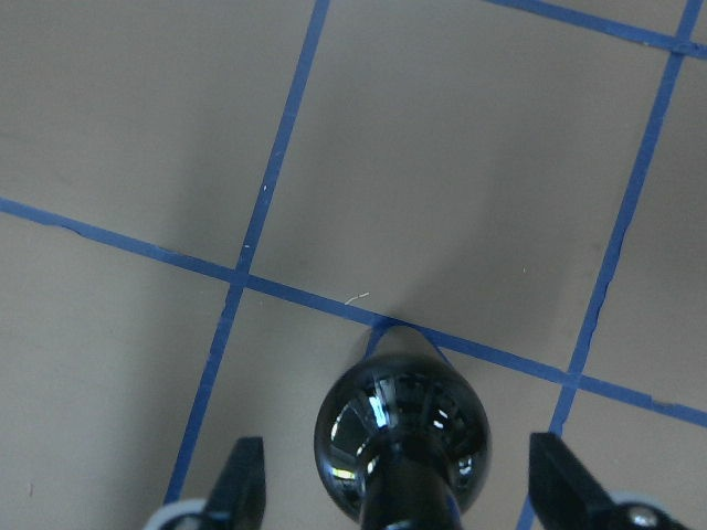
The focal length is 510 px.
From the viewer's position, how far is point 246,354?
0.365 meters

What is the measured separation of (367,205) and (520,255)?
11.2 centimetres

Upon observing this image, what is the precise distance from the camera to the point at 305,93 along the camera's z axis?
36.2 centimetres

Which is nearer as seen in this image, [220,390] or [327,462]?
[327,462]

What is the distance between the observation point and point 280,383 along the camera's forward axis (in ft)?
1.193

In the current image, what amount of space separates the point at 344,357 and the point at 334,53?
0.705ft

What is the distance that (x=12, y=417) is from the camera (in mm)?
376

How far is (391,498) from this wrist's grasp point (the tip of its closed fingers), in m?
0.013

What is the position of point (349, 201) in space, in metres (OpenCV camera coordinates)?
(-0.007, -0.042, 0.360)

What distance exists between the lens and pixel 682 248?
34.6cm

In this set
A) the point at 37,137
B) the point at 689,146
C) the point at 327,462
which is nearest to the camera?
the point at 327,462

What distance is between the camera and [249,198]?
364 mm

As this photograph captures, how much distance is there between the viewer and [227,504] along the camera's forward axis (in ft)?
0.373

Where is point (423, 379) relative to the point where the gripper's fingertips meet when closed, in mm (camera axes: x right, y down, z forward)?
(15, -13, 45)

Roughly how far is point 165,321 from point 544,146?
29.5cm

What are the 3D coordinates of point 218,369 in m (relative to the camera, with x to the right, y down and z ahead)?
(-0.102, 0.077, 0.366)

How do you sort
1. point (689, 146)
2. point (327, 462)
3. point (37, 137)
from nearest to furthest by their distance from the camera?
point (327, 462), point (689, 146), point (37, 137)

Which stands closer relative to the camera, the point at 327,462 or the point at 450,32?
the point at 327,462

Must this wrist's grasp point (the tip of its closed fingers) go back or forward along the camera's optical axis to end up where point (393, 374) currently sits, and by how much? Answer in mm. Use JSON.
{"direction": "forward", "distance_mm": 46}

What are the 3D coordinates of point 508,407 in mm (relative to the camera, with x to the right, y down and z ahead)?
(103, 102, 354)

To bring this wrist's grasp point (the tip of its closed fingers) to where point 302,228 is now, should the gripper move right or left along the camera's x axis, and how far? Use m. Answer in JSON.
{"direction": "left", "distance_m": 0.052}

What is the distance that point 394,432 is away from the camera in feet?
0.627

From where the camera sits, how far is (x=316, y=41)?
36.1 cm

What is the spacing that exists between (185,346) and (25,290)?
12.7cm

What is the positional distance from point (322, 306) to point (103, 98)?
0.721 ft

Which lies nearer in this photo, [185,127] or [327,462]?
[327,462]

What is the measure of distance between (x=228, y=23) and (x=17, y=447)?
0.348 m
